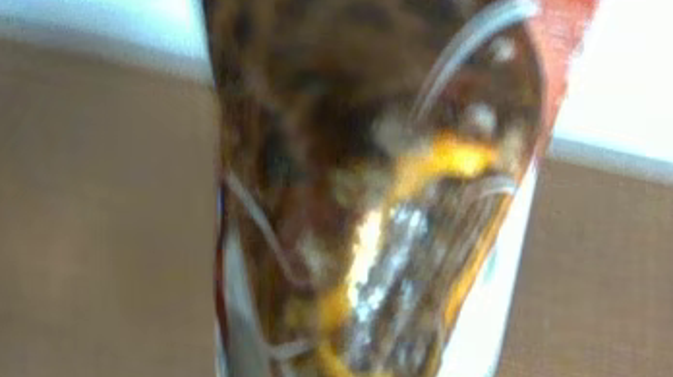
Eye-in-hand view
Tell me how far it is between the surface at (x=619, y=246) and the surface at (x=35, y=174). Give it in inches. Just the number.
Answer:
11.2
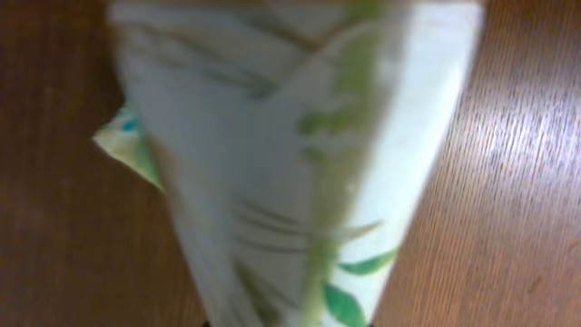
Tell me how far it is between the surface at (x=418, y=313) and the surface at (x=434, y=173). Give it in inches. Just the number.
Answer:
3.5
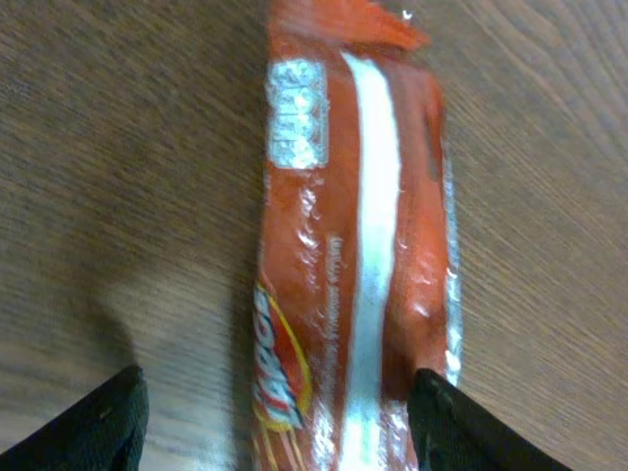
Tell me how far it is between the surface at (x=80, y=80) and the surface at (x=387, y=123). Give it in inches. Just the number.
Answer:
2.6
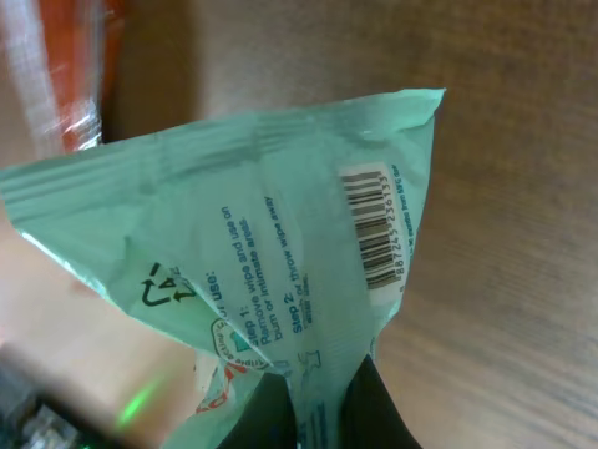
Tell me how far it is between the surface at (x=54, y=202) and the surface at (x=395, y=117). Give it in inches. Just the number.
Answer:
2.9
